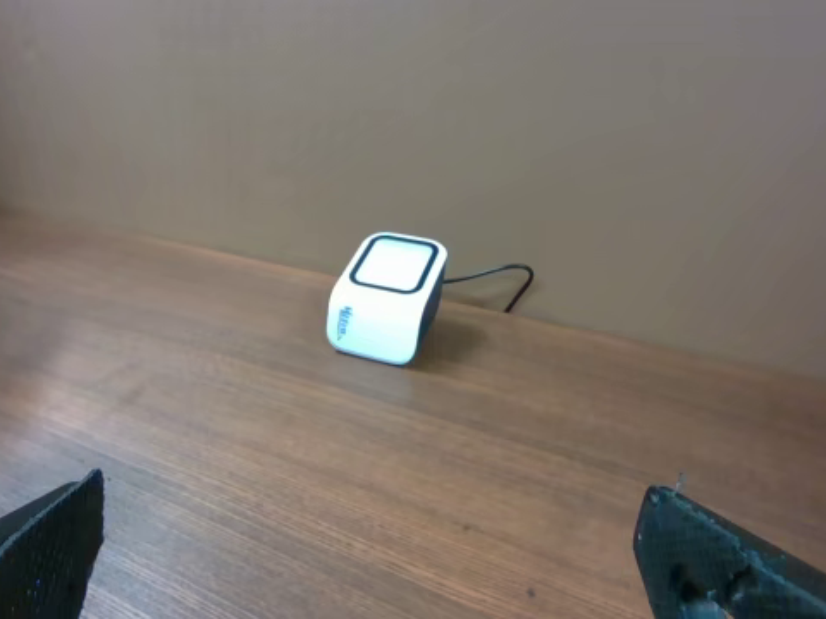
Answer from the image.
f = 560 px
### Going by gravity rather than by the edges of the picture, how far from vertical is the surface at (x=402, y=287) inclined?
around 71 deg

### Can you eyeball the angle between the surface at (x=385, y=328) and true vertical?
around 6 deg

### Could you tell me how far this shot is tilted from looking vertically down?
around 66 deg

